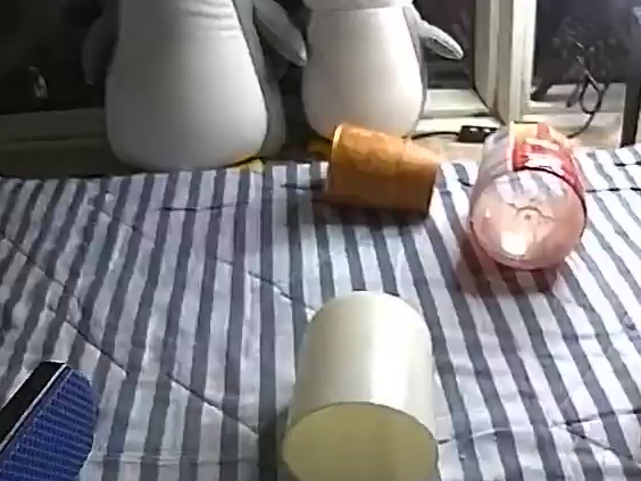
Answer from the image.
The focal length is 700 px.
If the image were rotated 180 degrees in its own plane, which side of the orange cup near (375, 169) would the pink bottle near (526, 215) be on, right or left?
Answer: Left
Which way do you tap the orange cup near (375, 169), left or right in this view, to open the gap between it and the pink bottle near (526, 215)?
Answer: Left
